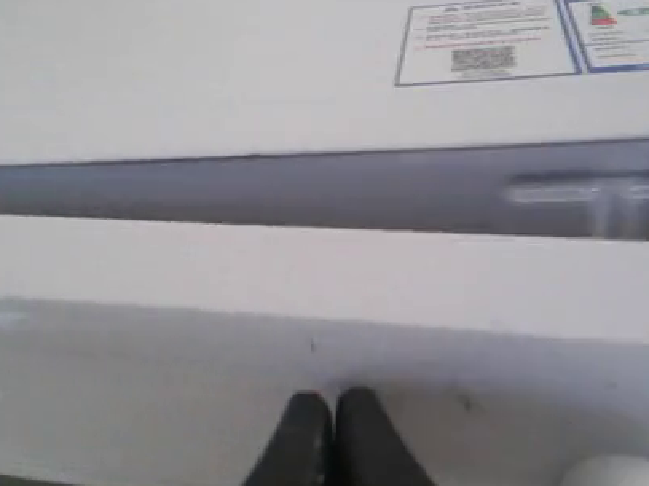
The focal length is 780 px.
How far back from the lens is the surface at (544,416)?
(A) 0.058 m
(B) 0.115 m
B
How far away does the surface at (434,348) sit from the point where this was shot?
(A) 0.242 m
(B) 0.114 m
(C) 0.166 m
B
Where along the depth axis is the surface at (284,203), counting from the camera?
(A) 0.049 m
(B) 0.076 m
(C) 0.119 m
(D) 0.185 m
D
